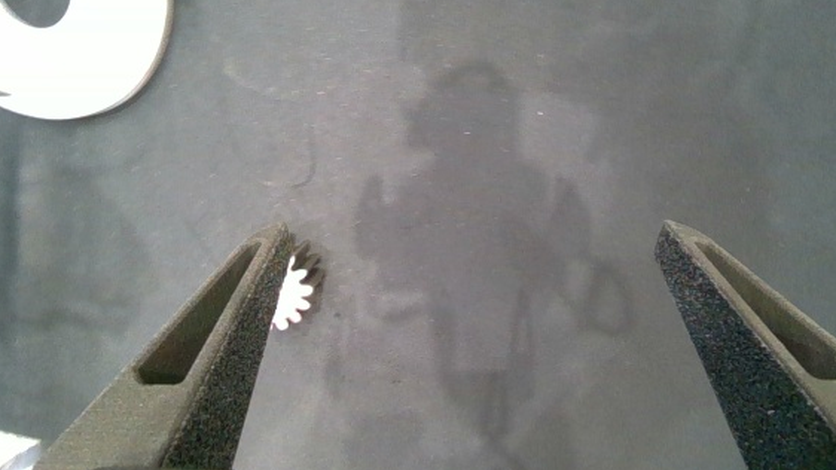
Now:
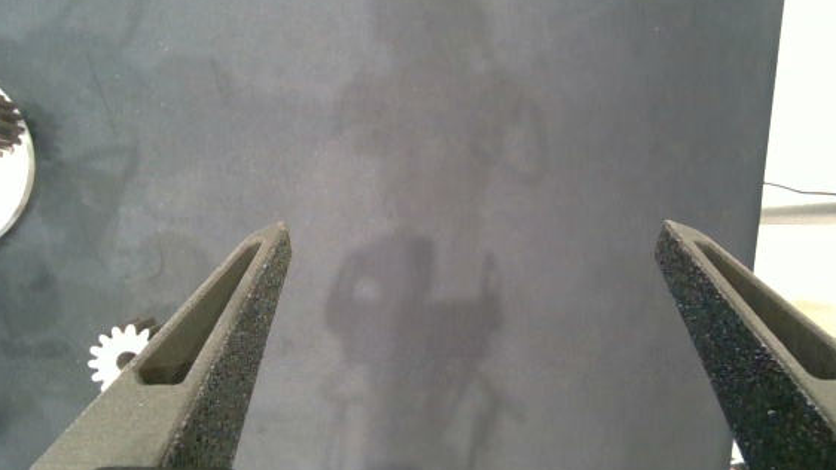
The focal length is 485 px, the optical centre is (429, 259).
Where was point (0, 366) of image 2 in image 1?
[122, 252]
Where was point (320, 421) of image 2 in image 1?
[462, 386]
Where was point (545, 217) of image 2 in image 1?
[826, 205]
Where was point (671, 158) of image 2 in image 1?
out of view
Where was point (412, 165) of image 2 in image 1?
[667, 98]
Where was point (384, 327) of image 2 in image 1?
[566, 301]
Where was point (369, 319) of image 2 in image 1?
[550, 287]
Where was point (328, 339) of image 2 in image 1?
[493, 300]
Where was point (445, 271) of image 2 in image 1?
hidden
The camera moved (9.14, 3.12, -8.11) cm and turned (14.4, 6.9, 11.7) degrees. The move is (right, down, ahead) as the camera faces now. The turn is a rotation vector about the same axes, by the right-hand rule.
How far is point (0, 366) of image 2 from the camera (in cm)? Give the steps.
In image 1: (122, 252)
Lens distortion: small
Corrected for the turn = (122, 252) rotated by (-14.4, -6.9, -11.7) degrees = (34, 460)
Parallax in y = 460 − 366 = 94 px
Pixels from centre = 460 − 259 = 201 px
Depth = (focal length × move down − pixels from centre × move ahead) / parallax = (485 × 3.12 − 201 × (-8.11)) / 94 = (1513.2 − (-1630.11)) / 94 = 3143.31 / 94 = 33.4 cm
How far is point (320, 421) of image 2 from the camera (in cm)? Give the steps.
In image 1: (462, 386)
Lens distortion: small
Corrected for the turn = (462, 386) rotated by (-14.4, -6.9, -11.7) degrees = (445, 522)
Parallax in x = 445 − 320 = 125 px
Pixels from centre = 445 − 429 = 16 px
Depth = (focal length × move right − pixels from centre × move ahead) / parallax = (485 × 9.14 − 16 × (-8.11)) / 125 = (4432.9 − (-129.76)) / 125 = 4562.66 / 125 = 36.5 cm
